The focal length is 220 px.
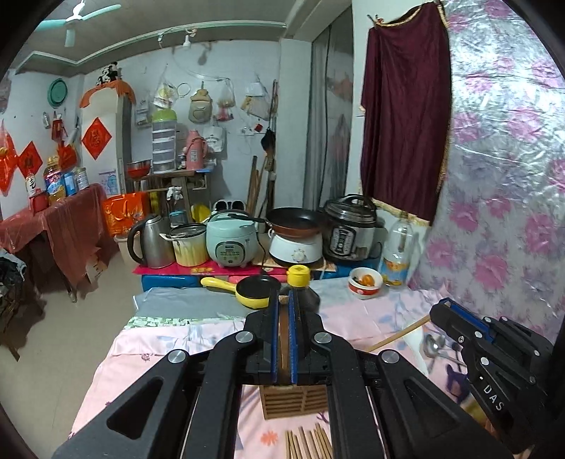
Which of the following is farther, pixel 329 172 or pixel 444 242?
pixel 329 172

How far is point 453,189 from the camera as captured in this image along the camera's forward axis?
0.508 meters

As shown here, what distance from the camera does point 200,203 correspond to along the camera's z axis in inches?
77.88

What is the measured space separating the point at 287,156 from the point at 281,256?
4.968 feet

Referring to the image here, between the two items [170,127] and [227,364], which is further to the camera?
[170,127]

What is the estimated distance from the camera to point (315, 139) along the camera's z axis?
2027 mm

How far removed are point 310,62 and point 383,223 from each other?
6.150 feet

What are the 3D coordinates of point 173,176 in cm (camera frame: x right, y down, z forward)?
(-99.6, -57.6, 173.0)

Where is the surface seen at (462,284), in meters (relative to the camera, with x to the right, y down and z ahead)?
(0.572, 0.141, 0.513)

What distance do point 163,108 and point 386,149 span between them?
7.013 feet

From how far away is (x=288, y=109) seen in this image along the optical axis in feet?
6.114

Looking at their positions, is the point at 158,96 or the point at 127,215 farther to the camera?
the point at 158,96

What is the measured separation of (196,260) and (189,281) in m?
0.102

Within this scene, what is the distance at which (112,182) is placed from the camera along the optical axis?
1618 millimetres

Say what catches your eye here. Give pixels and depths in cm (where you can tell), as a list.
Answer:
- pink flowered cloth (353, 321): 56.2 cm
- clear bottle (397, 254)
- yellow pan (254, 289): 68.4 cm
- flowered wall (511, 211)
- wooden chopstick (283, 324)
- brown slatted wooden utensil holder (295, 401): 28.9 cm

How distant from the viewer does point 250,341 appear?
0.073 metres

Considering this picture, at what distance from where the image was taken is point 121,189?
1691 mm

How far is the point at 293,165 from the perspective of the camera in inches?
83.58
